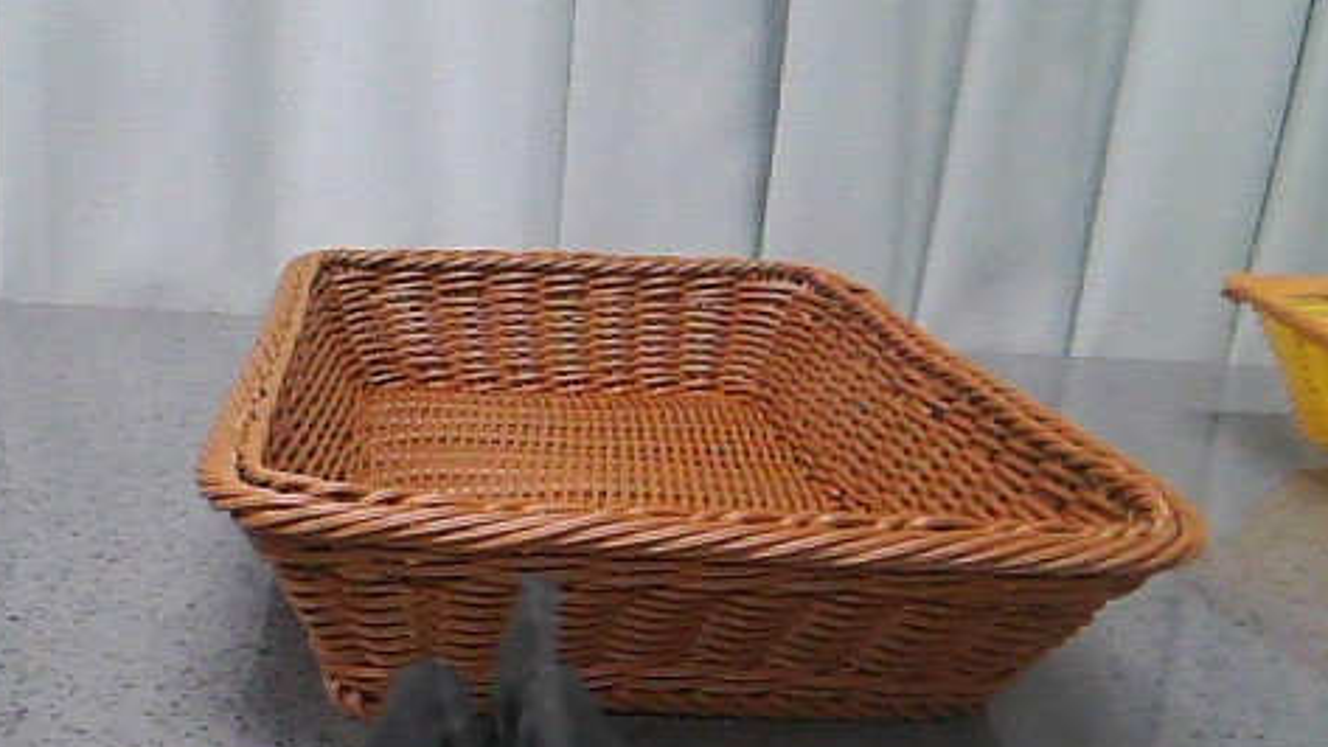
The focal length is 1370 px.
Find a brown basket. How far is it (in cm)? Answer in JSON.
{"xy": [826, 543], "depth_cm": 30.4}
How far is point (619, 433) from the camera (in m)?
0.560
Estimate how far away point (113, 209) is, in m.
0.763
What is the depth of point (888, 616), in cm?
32.3
